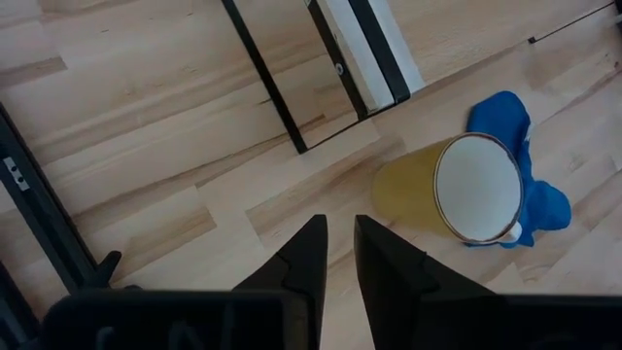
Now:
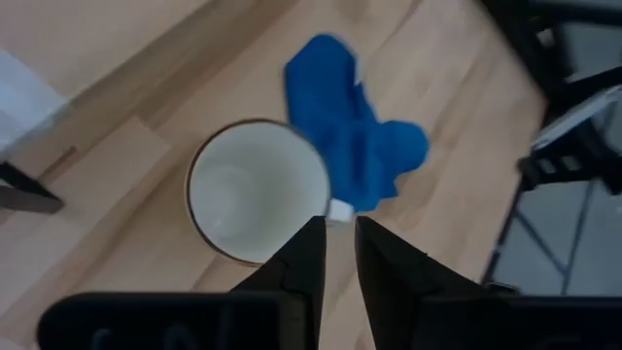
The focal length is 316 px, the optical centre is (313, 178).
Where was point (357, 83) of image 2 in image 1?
[526, 139]
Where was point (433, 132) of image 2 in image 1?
[575, 208]
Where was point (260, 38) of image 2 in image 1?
[461, 80]
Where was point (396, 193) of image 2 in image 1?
[531, 245]
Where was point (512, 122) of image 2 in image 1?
out of view
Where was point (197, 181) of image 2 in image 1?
[445, 162]
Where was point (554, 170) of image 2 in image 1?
out of view
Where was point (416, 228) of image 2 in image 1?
[534, 285]
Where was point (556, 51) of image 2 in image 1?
out of view
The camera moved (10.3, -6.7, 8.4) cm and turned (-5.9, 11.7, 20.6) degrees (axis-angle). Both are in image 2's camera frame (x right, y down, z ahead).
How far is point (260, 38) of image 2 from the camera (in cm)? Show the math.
In image 1: (461, 80)
Lens distortion: small
With the camera's turn undone = (461, 80) rotated by (5.9, -11.7, -20.6) degrees = (346, 16)
Shift in x = 346 - 260 = 86 px
Pixels from centre = 346 - 313 = 33 px
Depth = (focal length * move right - pixels from centre * move ahead) / shift = (316 * 10.3 - 33 * 8.4) / 86 = (3254.8 - 277.2) / 86 = 2977.6 / 86 = 34.6 cm
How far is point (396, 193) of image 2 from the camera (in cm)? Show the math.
In image 1: (531, 245)
Lens distortion: small
With the camera's turn undone = (531, 245) rotated by (5.9, -11.7, -20.6) degrees = (450, 146)
Shift in x = 450 - 396 = 54 px
Pixels from centre = 450 - 313 = 137 px
Depth = (focal length * move right - pixels from centre * move ahead) / shift = (316 * 10.3 - 137 * 8.4) / 54 = (3254.8 - 1150.8) / 54 = 2104 / 54 = 39.0 cm
